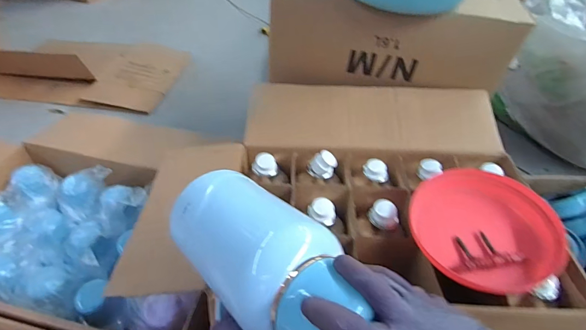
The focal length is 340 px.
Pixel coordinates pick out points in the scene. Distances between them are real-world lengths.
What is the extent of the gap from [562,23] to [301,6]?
3.675ft

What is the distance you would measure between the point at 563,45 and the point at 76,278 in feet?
5.615

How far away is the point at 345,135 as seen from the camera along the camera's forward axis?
0.775m

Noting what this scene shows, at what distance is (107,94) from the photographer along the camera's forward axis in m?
1.720

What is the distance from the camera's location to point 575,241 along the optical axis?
29.00 inches

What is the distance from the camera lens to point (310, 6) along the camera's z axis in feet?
2.627

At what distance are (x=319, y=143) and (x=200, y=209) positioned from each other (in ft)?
1.391

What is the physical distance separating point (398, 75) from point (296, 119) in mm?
274

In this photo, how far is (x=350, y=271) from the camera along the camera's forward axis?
0.917 ft

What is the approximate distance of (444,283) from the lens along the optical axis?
544 mm

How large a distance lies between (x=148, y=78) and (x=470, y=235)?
1722 millimetres

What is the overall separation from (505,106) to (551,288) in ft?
4.536

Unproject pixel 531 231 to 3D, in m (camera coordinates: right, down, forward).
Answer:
(0.398, 0.112, 0.571)

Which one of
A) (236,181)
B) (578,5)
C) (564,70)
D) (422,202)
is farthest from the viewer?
(578,5)

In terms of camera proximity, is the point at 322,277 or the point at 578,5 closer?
the point at 322,277

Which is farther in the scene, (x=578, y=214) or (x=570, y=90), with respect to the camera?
(x=570, y=90)

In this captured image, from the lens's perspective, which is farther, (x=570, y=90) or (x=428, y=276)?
(x=570, y=90)

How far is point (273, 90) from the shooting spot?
0.862 m

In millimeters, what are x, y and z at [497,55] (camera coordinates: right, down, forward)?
(461, -247, 769)

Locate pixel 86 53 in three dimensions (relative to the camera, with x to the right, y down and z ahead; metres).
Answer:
(-1.112, -0.598, 1.833)

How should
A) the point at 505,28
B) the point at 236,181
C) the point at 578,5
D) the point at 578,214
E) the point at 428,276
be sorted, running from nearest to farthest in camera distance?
the point at 236,181, the point at 428,276, the point at 505,28, the point at 578,214, the point at 578,5

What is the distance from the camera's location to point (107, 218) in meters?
0.872

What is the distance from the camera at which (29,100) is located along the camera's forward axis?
5.563ft
